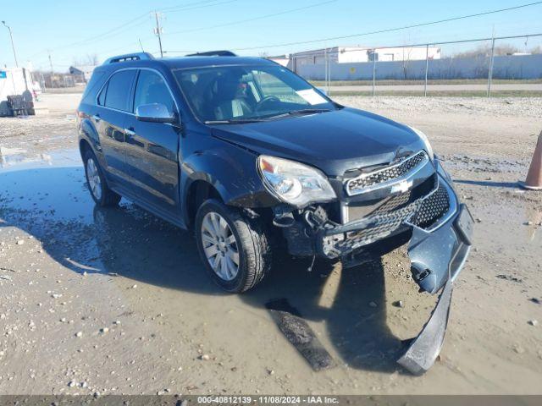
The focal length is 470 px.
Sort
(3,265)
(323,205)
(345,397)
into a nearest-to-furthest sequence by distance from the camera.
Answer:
(345,397) < (323,205) < (3,265)

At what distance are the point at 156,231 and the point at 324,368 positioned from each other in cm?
317

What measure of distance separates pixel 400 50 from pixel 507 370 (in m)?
70.2

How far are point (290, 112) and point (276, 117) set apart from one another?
0.71 ft

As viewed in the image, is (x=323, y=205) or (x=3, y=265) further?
(x=3, y=265)

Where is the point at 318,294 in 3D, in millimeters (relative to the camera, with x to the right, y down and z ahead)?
(396, 761, 3883)

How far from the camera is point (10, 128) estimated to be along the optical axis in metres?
17.5

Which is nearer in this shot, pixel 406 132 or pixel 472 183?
pixel 406 132

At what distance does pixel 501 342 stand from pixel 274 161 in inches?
78.0

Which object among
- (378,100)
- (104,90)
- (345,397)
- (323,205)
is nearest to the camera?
(345,397)

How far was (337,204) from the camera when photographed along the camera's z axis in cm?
328

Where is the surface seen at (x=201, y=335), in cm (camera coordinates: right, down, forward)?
(-51, 97, 344)

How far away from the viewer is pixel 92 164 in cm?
650

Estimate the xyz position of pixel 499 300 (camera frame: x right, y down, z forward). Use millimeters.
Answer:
(1782, 764, 3660)

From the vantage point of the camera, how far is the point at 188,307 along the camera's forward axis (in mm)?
3828

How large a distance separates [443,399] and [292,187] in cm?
160

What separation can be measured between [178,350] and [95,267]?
1823 mm

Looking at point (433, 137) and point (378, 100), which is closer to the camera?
point (433, 137)

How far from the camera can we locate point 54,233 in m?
5.66

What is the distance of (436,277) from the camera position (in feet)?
10.1

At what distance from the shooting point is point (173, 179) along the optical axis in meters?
4.34

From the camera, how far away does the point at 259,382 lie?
2.93 meters

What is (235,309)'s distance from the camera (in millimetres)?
3754
